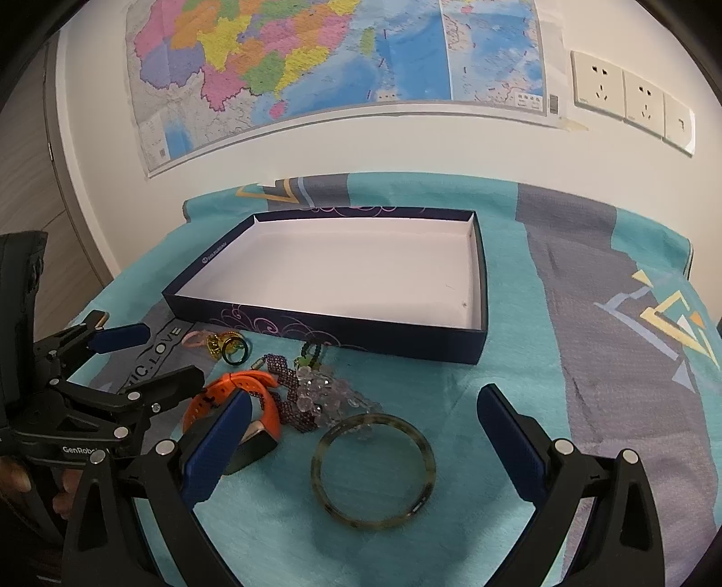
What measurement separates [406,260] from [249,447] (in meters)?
0.212

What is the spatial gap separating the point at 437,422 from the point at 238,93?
0.562 meters

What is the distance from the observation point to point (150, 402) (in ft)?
0.323

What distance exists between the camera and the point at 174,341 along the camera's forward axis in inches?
8.80

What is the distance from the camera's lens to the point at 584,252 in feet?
0.782

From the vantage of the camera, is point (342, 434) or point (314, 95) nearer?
point (342, 434)

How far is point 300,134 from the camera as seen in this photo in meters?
0.379

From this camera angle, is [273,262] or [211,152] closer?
[273,262]

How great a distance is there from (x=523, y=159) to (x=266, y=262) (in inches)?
14.50

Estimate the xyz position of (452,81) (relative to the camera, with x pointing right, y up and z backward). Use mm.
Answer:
(120, 306, -258)

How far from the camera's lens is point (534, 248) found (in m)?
0.254

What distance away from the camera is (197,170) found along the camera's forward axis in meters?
0.484

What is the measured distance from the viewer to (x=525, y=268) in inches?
9.26

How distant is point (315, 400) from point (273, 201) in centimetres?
42.4

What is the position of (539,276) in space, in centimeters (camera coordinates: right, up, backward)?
(16.9, 3.4, -22.3)

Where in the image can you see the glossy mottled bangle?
(372, 470)

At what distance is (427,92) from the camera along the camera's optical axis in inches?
11.05

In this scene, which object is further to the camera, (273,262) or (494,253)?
(273,262)
